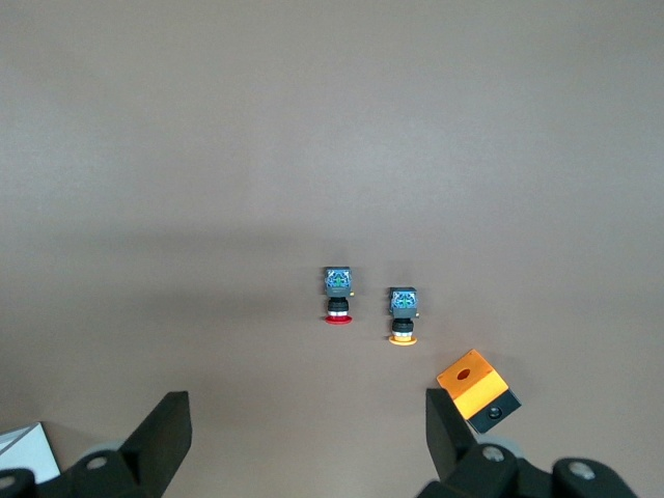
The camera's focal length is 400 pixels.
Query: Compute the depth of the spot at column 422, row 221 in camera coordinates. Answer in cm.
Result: 55.6 centimetres
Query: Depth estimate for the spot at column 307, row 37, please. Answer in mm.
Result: 516 millimetres
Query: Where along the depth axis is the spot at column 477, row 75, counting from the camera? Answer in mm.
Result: 528 millimetres
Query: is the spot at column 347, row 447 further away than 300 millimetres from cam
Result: yes
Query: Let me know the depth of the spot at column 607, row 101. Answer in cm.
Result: 53.7 centimetres
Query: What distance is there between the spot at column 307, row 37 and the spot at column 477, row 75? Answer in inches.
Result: 9.0 inches
